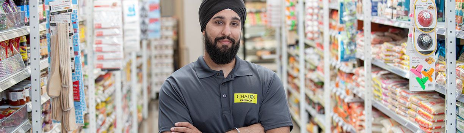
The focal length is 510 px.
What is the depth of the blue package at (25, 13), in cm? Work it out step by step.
Edge pixels: (18, 5), (26, 23)
True size ~ 12.1 cm
Size in pixels = sqrt((26 - 18)**2 + (23 - 5)**2) = 20 px
Depth = focal length * true size / size in pixels = 510 * 12.1 / 20 = 308.6 cm
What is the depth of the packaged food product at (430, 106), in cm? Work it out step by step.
Edge pixels: (419, 107), (445, 104)
True size ~ 16.4 cm
Size in pixels = sqrt((445 - 419)**2 + (107 - 104)**2) = 26 px
Depth = focal length * true size / size in pixels = 510 * 16.4 / 26 = 321.7 cm
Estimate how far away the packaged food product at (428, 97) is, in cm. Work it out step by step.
Edge pixels: (409, 101), (441, 97)
True size ~ 21.6 cm
Size in pixels = sqrt((441 - 409)**2 + (101 - 97)**2) = 32 px
Depth = focal length * true size / size in pixels = 510 * 21.6 / 32 = 344.2 cm
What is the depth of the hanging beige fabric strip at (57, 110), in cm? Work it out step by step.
Edge pixels: (56, 97), (57, 121)
True size ~ 14.0 cm
Size in pixels = sqrt((57 - 56)**2 + (121 - 97)**2) = 24 px
Depth = focal length * true size / size in pixels = 510 * 14.0 / 24 = 297.5 cm
